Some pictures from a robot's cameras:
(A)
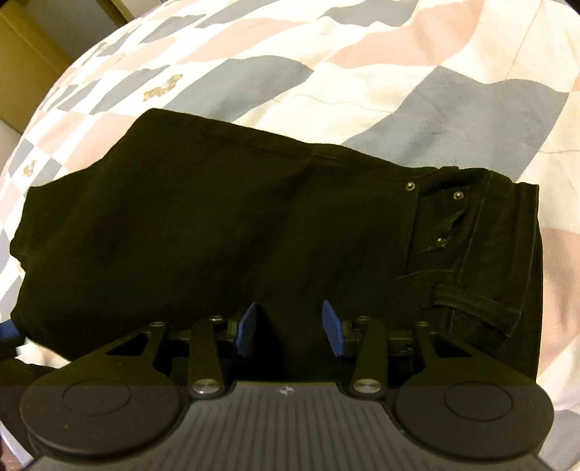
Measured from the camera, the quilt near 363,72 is 22.5 centimetres away.
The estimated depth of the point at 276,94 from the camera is 25.5 centimetres.
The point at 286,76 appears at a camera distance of 26.0 centimetres.
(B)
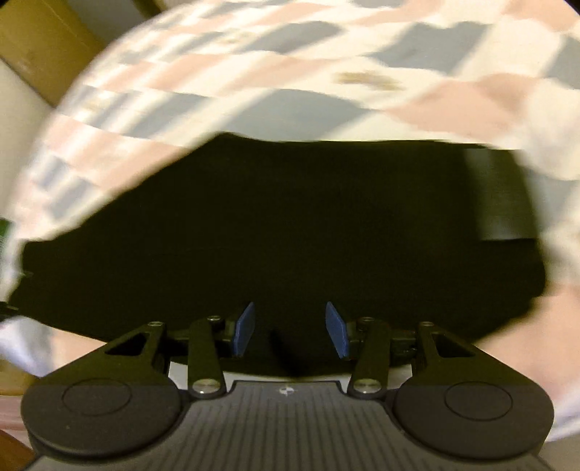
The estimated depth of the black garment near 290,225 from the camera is 22.2 centimetres.
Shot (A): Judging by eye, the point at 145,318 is 14.1 centimetres from the camera.
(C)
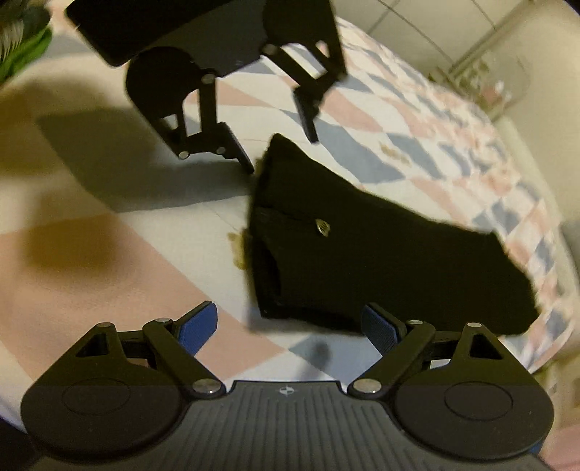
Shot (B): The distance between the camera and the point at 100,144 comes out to 46.1 centimetres.
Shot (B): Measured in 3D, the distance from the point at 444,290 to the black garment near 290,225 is 13.1 centimetres.
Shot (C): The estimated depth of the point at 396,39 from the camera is 155.3 centimetres.
